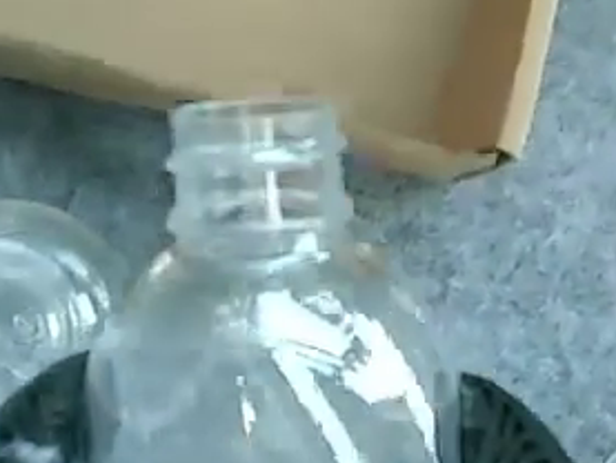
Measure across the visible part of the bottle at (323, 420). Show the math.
Real size ≈ 4.1 cm
Endpoints: (94, 420), (456, 420)
Size in the image = 456 - 94 = 362 px
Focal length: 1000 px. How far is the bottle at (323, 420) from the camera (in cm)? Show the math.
Depth = focal length * real size / size in the image = 1000 * 4.1 / 362 = 11.3 cm
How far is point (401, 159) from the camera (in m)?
0.221
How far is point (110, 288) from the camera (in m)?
0.231
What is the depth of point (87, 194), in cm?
23.2
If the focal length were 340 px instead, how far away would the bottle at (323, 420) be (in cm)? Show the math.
Depth = focal length * real size / size in the image = 340 * 4.1 / 362 = 3.9 cm
